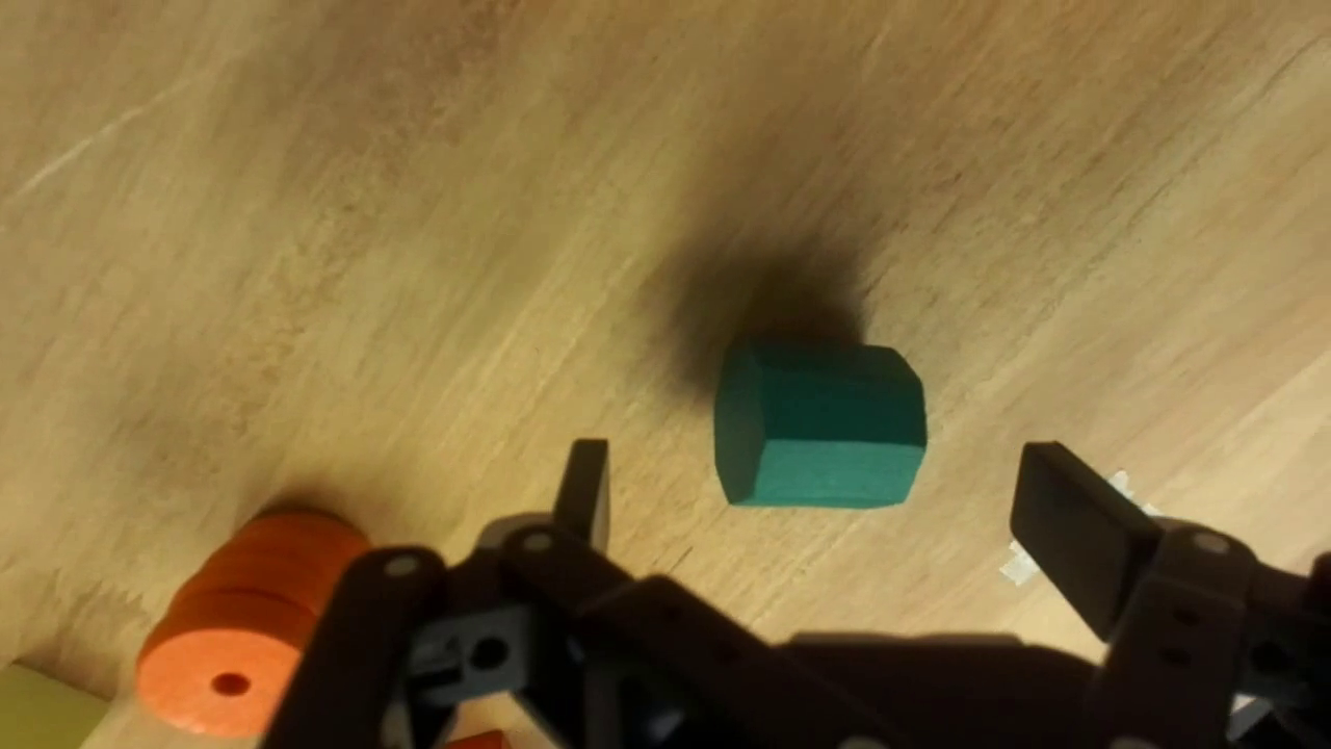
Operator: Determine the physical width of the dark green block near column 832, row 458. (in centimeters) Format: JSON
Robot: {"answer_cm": 5.1}
